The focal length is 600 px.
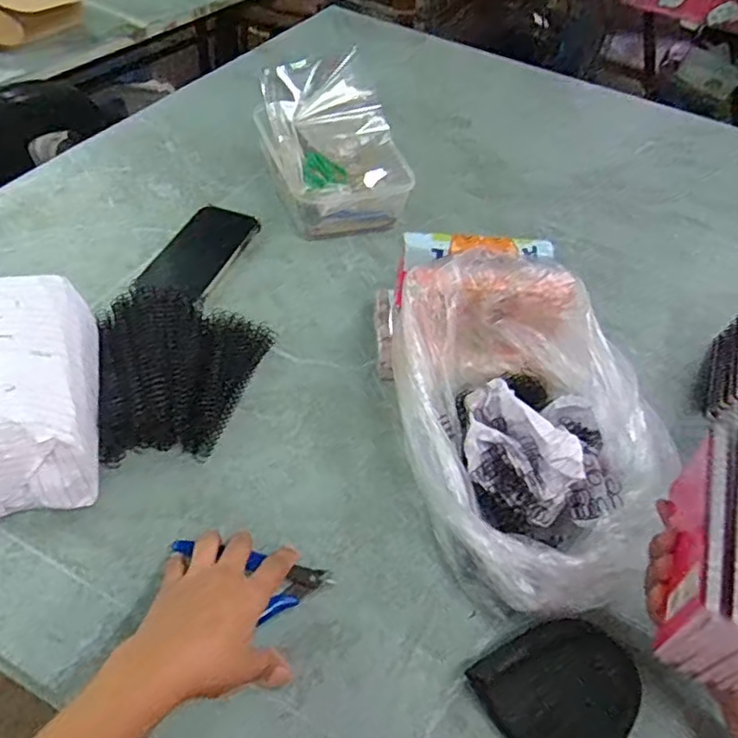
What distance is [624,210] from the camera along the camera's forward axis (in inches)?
32.76

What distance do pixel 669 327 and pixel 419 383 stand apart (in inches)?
15.13

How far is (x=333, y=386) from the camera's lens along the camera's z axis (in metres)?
0.598

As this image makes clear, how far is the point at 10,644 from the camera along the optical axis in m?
0.423

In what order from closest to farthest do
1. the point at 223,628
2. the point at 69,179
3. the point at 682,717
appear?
the point at 223,628
the point at 682,717
the point at 69,179

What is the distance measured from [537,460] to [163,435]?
322 millimetres

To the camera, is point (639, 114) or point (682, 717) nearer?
point (682, 717)

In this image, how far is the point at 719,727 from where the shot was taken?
0.419 metres

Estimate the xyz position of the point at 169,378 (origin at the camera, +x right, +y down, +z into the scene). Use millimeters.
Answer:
(-180, 8, 546)

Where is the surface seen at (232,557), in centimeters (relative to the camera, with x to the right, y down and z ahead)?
(-9.5, 13.2, 42.1)

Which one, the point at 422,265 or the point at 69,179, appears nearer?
the point at 422,265

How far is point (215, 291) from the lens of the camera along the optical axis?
66.0 cm

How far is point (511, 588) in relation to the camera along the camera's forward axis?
44.1 cm

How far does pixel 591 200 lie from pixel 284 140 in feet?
1.451

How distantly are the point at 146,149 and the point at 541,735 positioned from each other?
2.771 feet

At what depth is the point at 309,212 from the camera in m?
0.739

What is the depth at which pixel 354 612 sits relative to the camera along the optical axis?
46.1 centimetres

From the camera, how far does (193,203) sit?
0.792 metres

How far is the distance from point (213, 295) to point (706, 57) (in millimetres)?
2188

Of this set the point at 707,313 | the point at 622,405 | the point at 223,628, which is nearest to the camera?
the point at 223,628

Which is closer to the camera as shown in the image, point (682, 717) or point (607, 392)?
point (682, 717)

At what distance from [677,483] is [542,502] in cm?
10.3

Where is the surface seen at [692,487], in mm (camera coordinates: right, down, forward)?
(242, 89, 451)
